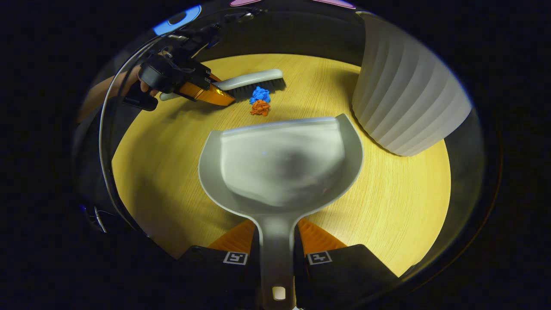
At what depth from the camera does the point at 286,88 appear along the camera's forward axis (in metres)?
0.273

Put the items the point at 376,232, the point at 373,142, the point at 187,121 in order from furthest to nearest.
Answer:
the point at 187,121
the point at 373,142
the point at 376,232

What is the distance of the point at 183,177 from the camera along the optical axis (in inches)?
8.18

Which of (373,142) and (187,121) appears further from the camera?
(187,121)

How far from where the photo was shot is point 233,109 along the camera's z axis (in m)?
0.260

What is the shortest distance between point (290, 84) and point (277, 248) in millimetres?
335

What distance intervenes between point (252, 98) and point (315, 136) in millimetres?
151

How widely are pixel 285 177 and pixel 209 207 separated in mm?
127

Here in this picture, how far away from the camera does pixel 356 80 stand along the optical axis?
273mm

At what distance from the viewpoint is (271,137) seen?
0.615 feet

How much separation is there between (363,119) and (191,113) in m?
0.371

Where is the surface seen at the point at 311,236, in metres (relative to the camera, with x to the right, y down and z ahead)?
(0.029, 0.071, 0.092)

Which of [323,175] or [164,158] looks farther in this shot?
[164,158]

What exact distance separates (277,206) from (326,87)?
11.63 inches

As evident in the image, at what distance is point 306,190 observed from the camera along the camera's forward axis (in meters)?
0.158

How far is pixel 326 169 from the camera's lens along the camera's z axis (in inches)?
6.32

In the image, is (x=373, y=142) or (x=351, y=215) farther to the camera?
(x=373, y=142)

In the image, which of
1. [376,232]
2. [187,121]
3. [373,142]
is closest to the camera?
[376,232]

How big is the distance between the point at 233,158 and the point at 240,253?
14.5 cm

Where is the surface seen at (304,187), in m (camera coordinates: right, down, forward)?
(0.034, 0.040, 0.160)

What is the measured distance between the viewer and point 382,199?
0.153m

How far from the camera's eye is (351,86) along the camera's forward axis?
0.859 ft

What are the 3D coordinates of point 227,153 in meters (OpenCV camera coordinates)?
(-0.070, -0.007, 0.190)
